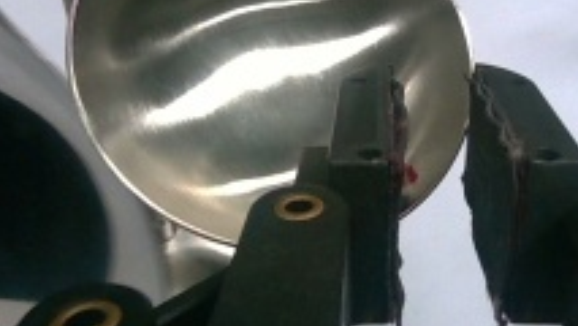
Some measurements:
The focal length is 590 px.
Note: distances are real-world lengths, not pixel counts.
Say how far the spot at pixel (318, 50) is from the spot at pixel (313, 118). 2.0 cm.
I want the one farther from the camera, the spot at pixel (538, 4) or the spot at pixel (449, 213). The spot at pixel (538, 4).
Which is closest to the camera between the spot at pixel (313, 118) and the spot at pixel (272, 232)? The spot at pixel (272, 232).
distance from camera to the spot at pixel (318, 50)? 16.7 cm.
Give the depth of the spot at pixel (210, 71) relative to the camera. 16.4 cm.
